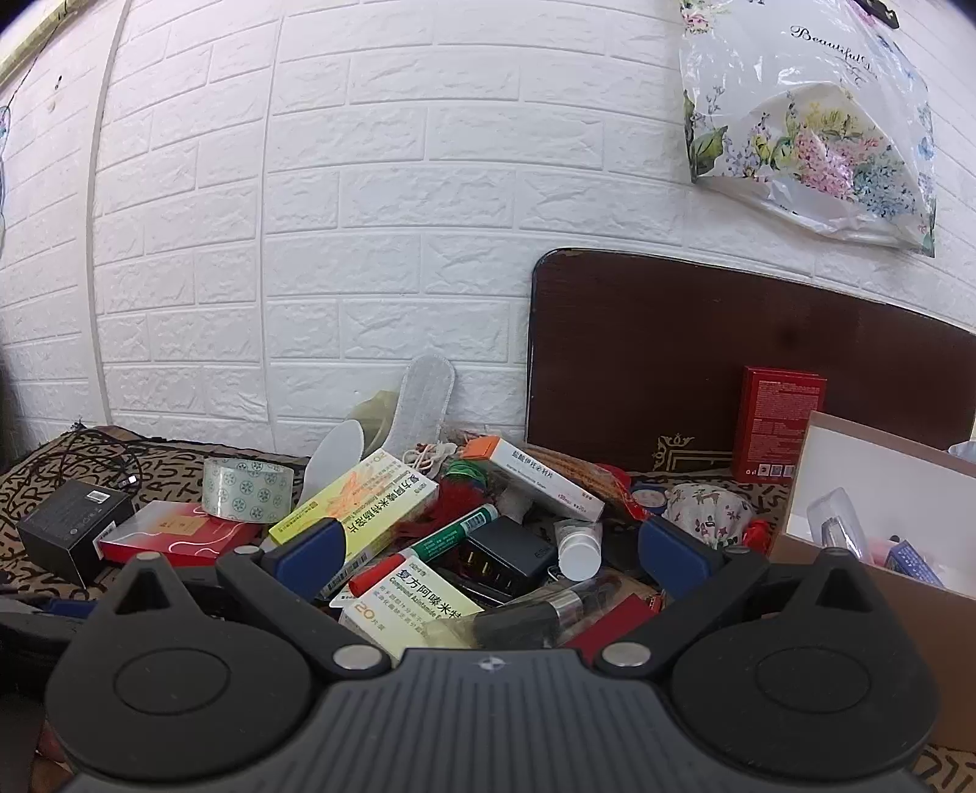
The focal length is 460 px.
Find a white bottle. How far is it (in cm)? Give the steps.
Location: (577, 538)
Edges: (557, 549), (601, 549)
Apparent size = 601 − 557 = 44 px
True size ≈ 2.7 cm
Depth = focal length × true size / apparent size = 460 × 2.7 / 44 = 28.2 cm
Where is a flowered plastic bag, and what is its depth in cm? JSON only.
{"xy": [808, 119], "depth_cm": 31.5}
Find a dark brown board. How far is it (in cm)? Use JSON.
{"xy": [642, 348], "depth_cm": 44.4}
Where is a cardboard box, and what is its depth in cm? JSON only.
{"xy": [879, 472], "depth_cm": 30.7}
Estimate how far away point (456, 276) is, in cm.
43.9
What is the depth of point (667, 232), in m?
0.42
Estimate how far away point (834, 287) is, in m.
0.43
